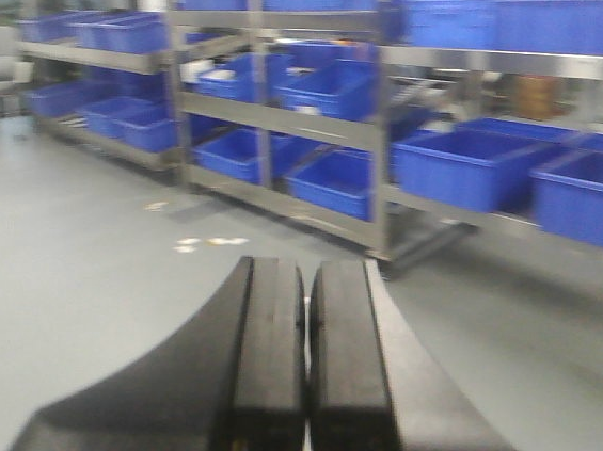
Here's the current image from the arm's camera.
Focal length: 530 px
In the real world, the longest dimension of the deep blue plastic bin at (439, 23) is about 29 cm.
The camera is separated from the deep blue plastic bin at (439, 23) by 169 cm.
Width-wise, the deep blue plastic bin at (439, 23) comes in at 14 cm.
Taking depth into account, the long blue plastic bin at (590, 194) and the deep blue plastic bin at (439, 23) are 69 cm apart.
